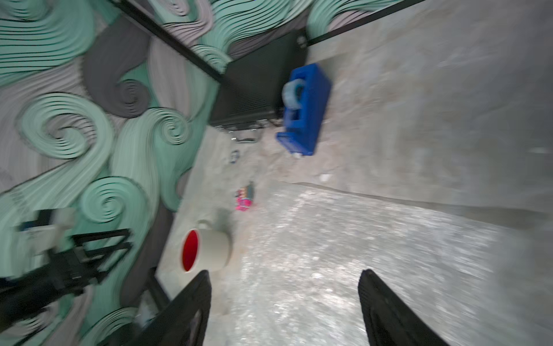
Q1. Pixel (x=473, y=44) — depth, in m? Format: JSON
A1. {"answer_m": 0.273}

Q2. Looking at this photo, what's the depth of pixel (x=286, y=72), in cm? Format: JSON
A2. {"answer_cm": 43.4}

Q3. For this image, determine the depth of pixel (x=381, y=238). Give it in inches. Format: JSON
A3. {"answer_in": 10.5}

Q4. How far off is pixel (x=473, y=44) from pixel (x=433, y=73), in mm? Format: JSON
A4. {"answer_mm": 54}

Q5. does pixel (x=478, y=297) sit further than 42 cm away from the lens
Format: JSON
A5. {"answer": false}

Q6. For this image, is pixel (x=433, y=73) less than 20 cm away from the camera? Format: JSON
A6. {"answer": false}

